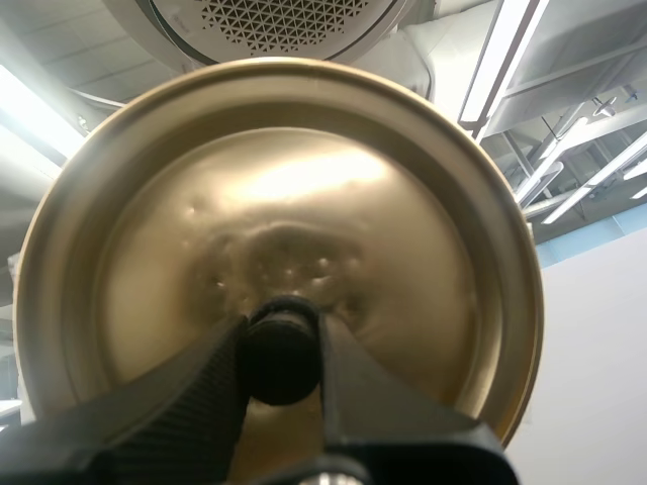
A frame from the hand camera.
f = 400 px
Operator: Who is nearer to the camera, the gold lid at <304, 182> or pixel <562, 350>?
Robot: gold lid at <304, 182>
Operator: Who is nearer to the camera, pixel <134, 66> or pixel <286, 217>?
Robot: pixel <286, 217>
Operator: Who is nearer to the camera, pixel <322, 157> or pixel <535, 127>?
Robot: pixel <322, 157>
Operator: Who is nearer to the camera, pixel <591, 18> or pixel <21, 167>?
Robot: pixel <21, 167>
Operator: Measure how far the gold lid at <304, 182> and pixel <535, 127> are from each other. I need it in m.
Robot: 4.778
